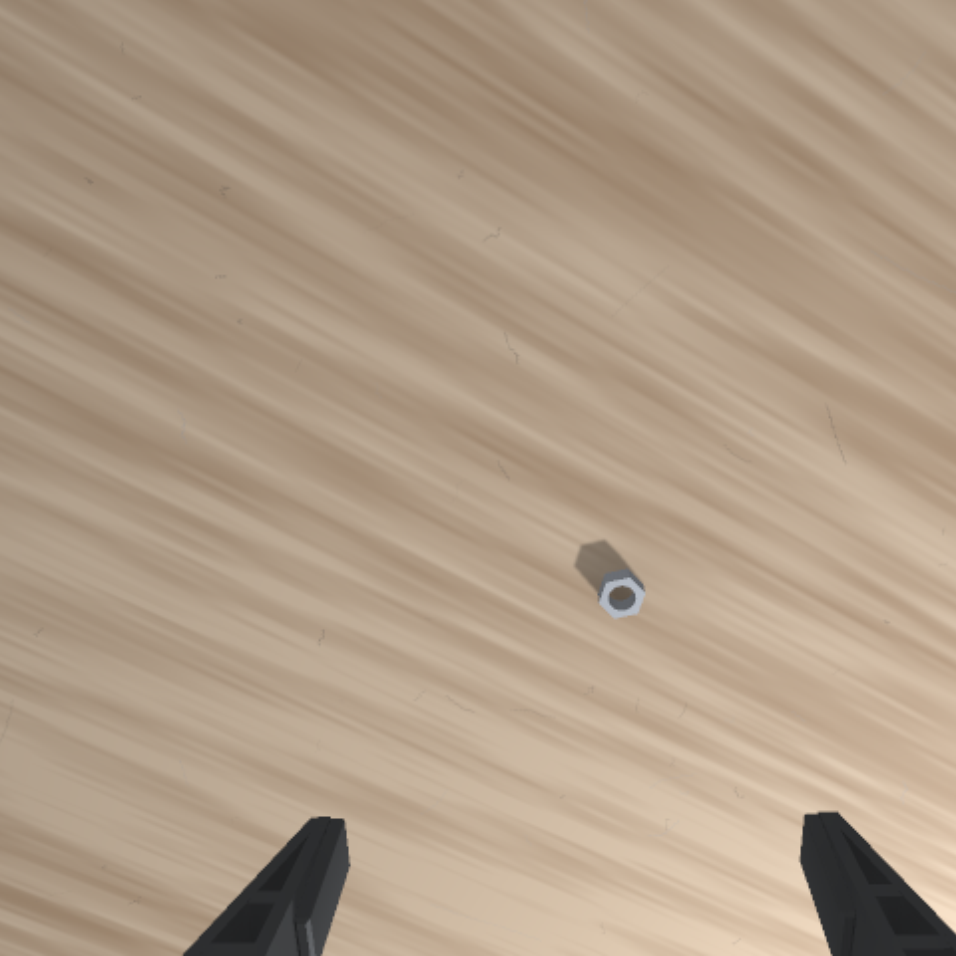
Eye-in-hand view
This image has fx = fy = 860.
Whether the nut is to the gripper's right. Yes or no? Yes
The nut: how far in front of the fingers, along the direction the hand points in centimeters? 13.6
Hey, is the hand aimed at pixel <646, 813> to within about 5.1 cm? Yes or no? No
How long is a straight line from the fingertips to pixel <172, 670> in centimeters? 19.7
